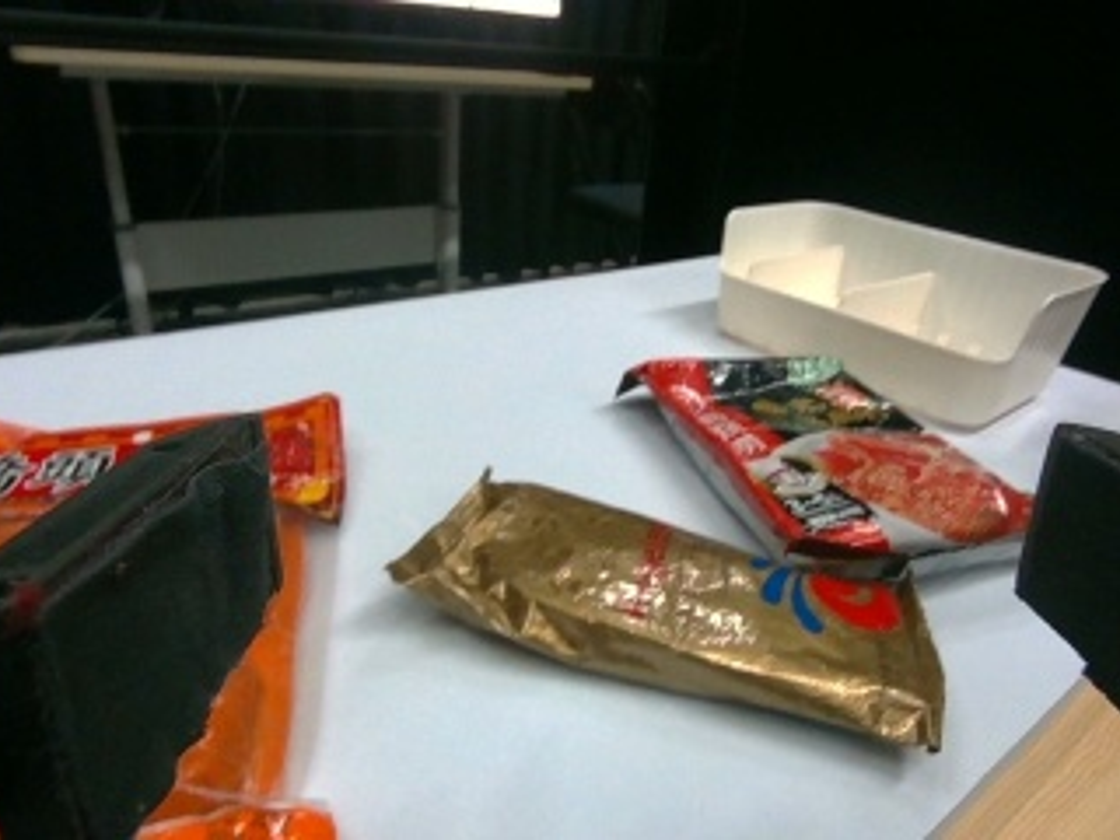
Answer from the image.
In the real world, the longest dimension of the gold foil packet at (624,596) is about 19.1 cm.
The gold foil packet at (624,596) lies at roughly 27.0 cm from the camera.
